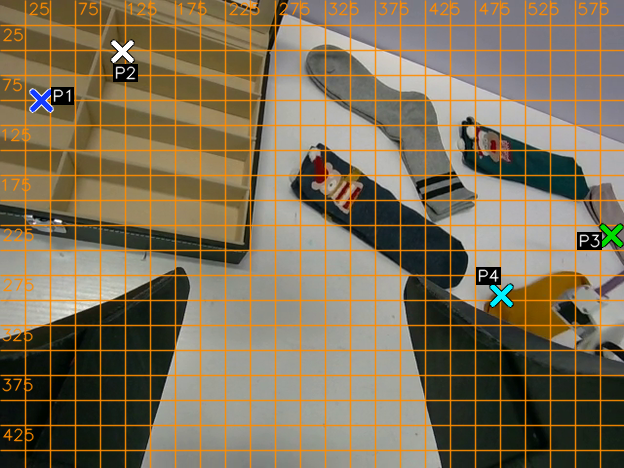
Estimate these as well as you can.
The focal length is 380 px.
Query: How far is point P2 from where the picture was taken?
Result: About 0.422 meters.
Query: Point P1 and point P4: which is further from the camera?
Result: Point P4.
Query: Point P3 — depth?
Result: About 0.644 meters.
